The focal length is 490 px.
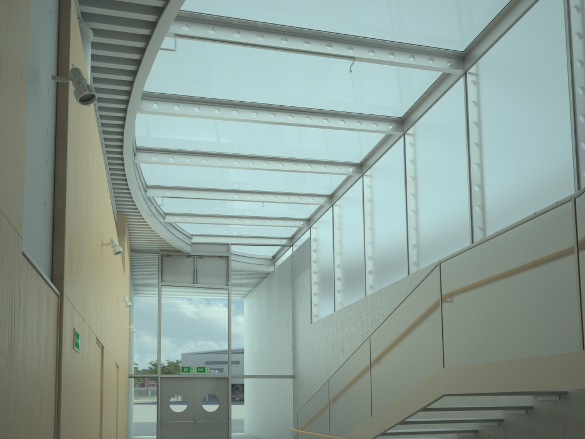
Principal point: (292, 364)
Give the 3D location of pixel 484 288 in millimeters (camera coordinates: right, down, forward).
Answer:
(1577, -627, 3981)

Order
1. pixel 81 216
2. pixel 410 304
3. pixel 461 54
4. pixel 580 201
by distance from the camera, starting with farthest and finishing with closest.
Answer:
1. pixel 461 54
2. pixel 410 304
3. pixel 81 216
4. pixel 580 201

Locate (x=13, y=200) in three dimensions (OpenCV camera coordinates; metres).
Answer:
(-1.10, -0.65, 1.92)

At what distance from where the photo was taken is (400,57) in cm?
652

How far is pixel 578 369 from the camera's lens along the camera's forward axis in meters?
3.08

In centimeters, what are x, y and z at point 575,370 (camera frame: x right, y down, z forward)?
(181, 4, 310)

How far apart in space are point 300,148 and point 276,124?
1029 mm

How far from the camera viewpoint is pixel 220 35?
229 inches

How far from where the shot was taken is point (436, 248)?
7.44 m

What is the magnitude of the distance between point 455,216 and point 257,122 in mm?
3451

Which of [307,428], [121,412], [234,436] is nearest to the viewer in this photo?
[307,428]

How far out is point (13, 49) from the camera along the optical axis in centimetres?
189

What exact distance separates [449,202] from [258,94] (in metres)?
3.30

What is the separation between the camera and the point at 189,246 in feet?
45.8

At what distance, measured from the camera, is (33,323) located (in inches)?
94.3

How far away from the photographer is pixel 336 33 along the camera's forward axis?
20.2ft

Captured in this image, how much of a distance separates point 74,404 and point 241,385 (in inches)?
418

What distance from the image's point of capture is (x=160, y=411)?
13.5m

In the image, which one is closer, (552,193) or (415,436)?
(552,193)

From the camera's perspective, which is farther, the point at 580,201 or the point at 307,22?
the point at 307,22

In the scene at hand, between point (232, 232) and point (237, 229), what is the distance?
0.95 ft

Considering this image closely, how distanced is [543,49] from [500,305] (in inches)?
145
